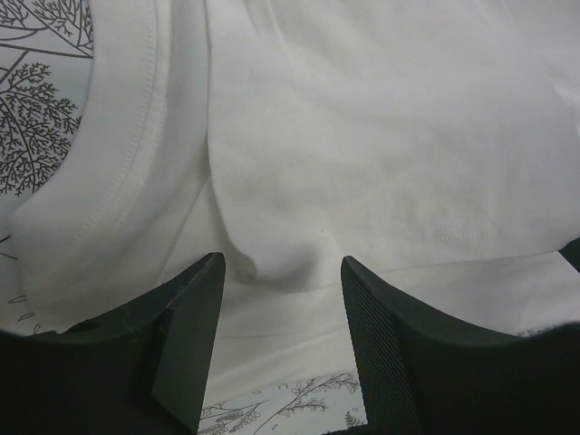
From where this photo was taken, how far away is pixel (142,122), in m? 0.134 m
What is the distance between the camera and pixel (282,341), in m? 0.191 m
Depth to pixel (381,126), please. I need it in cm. 16.8 cm
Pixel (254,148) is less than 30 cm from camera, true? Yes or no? yes
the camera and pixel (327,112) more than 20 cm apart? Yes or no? no
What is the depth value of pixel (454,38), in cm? 16.9 cm
